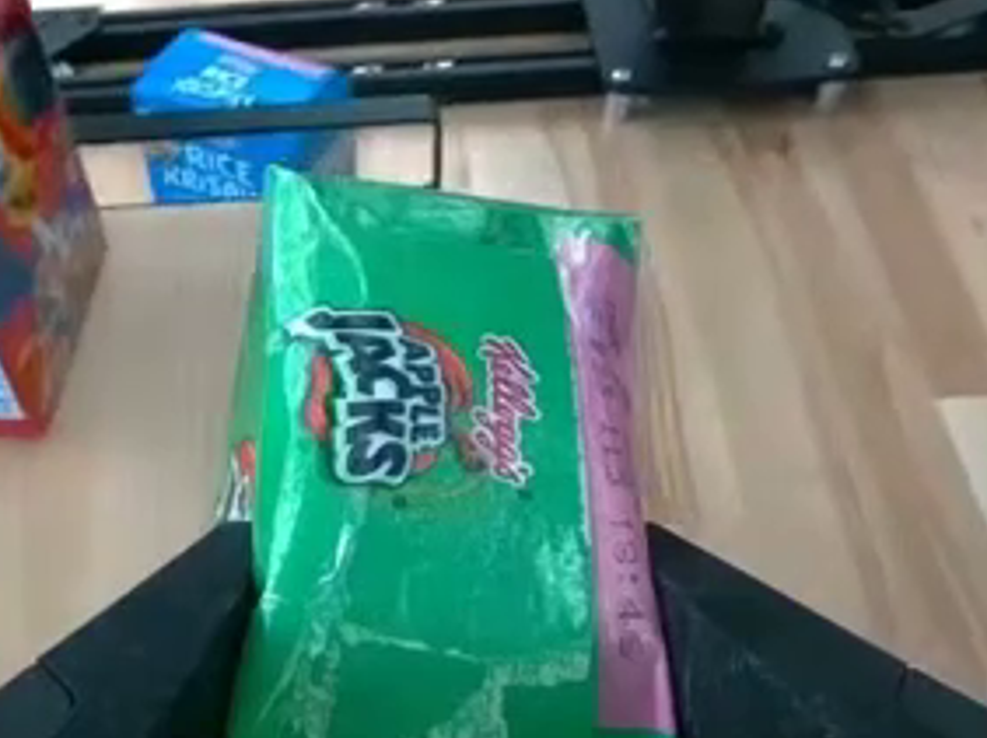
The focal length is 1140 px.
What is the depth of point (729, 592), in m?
0.088
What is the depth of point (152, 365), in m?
0.308
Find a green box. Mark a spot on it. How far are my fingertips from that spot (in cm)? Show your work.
Where the fingertips would meet: pixel (451, 579), depth: about 11.0 cm
Green box: pixel (428, 543), depth: about 9.3 cm
Forward = object depth - fingertip depth = 9.3 - 11.0 = -1.7 cm
Right of the fingertips: about -0.3 cm
Down from the fingertips: about -0.6 cm
Distance = sqrt(forward^2 + right^2 + down^2) = sqrt((-1.7)^2 + (-0.3)^2 + (-0.6)^2) = 1.8 cm
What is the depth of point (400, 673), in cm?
8.7
